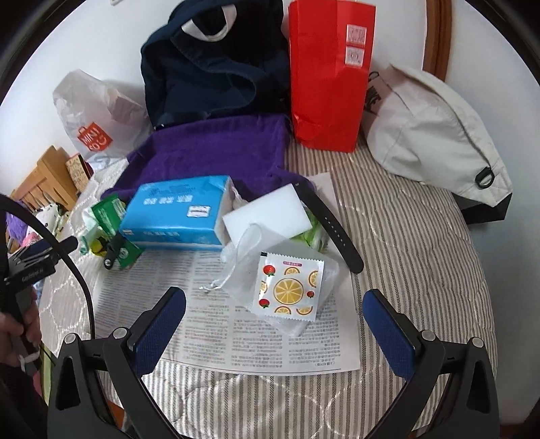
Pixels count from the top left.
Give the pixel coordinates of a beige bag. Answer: <435, 132>
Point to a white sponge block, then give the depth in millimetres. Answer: <263, 213>, 204 mm
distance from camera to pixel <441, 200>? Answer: 273 mm.
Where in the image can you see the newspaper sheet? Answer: <270, 341>
